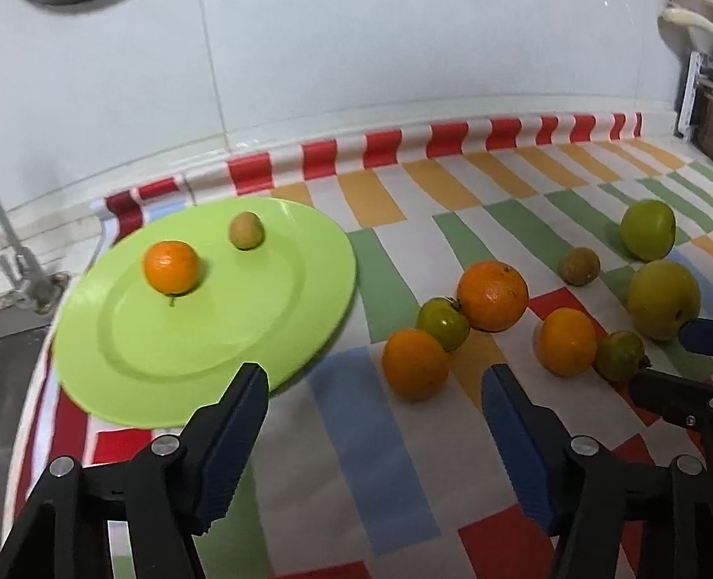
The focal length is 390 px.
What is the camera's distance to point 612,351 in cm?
16.7

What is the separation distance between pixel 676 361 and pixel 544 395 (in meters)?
0.097

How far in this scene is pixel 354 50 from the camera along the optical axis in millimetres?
326

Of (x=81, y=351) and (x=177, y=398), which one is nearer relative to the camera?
(x=177, y=398)

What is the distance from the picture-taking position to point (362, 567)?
12.5cm

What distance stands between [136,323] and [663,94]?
0.776m

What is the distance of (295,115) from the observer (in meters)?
0.356

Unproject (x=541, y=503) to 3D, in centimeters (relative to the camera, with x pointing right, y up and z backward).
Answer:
(3.7, -4.5, -6.5)

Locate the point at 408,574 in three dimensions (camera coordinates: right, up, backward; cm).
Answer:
(1.9, -11.3, -12.1)

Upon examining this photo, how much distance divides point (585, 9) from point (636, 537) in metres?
0.540

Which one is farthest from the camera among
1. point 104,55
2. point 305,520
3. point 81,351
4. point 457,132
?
point 457,132

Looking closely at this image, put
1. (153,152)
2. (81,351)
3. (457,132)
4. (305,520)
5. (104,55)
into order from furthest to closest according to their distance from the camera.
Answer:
1. (457,132)
2. (153,152)
3. (104,55)
4. (81,351)
5. (305,520)

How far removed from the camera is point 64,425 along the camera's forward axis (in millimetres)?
176

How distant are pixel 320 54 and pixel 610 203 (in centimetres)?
31.7

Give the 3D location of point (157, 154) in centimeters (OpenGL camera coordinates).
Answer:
(-20.3, 13.4, -33.8)

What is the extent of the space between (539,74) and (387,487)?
46.7 cm

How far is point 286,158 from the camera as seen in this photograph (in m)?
0.356

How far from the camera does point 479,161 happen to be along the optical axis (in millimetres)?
387

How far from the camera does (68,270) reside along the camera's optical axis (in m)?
0.312

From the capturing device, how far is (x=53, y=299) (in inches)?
11.59

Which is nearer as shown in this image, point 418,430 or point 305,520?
point 305,520

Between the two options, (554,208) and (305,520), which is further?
(554,208)

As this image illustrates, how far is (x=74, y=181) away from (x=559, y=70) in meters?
0.587
